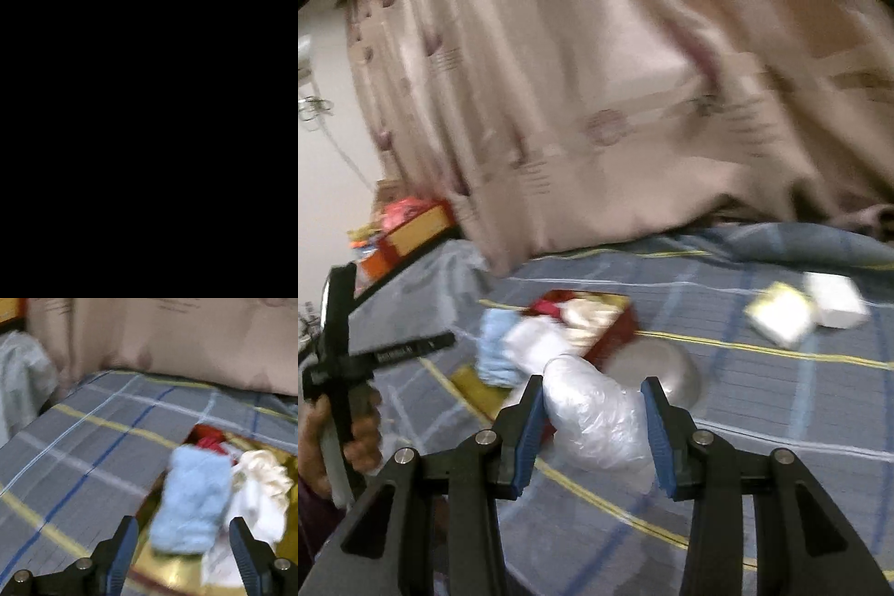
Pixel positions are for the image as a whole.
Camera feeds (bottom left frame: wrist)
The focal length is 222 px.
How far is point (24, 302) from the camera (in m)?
0.500
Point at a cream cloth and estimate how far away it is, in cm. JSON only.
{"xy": [265, 472], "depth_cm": 27.3}
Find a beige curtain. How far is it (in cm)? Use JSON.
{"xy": [222, 321], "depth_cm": 38.3}
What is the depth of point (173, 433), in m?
0.390
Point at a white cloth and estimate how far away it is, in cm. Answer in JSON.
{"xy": [255, 512], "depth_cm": 19.6}
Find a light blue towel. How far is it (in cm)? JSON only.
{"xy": [194, 501], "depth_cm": 20.8}
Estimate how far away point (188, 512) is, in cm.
20.8
